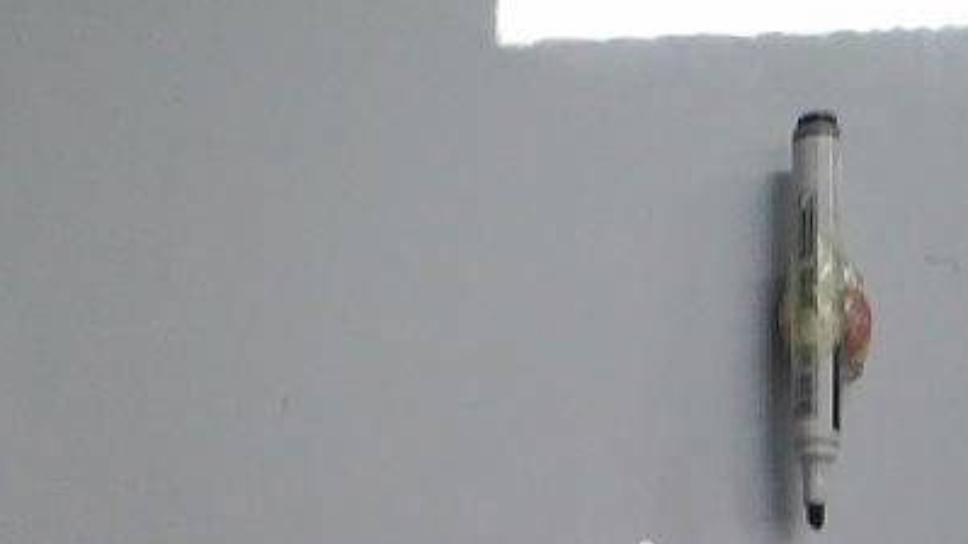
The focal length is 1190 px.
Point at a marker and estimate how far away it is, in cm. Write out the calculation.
Pixel: (813, 302)
Opposite edges: (810, 523), (819, 112)
Size in the image = √((819 − 810)² + (523 − 112)²) = 411 px
Physical size ≈ 13.2 cm
Distance from the camera = focal length × physical size ÷ size in the image = 1190 × 13.2 ÷ 411 = 38.2 cm
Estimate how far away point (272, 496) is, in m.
0.37
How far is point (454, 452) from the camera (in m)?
0.37
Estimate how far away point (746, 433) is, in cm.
38.5
